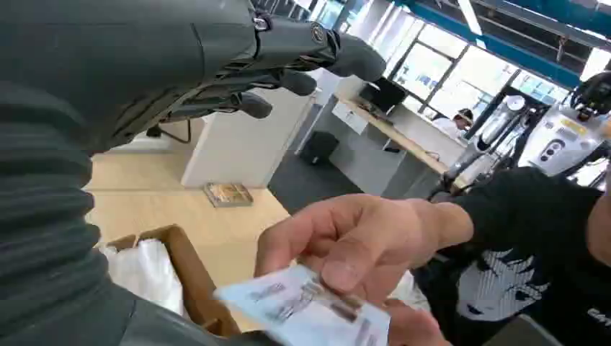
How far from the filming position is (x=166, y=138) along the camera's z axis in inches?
23.85

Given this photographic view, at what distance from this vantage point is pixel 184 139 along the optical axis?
2.089 feet

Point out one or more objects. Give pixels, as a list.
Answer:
- printed card (310,311)
